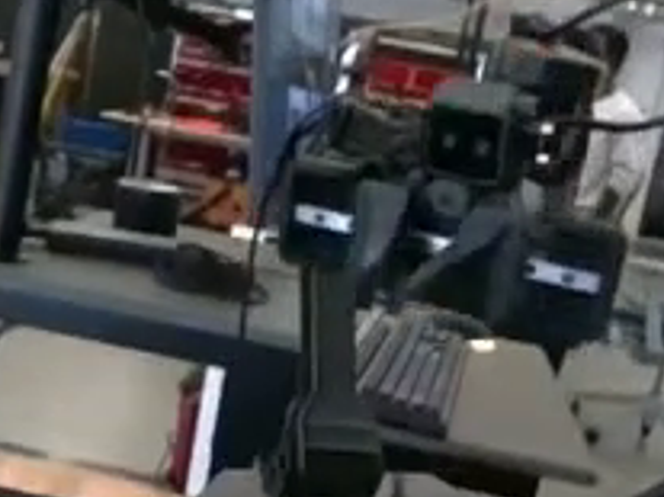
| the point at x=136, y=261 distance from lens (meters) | 1.34 |
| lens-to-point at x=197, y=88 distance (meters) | 6.59 |
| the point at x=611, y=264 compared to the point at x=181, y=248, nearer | point at x=611, y=264 |
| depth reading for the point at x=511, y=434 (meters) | 1.24 |
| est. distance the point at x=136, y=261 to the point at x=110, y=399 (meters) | 2.33 |
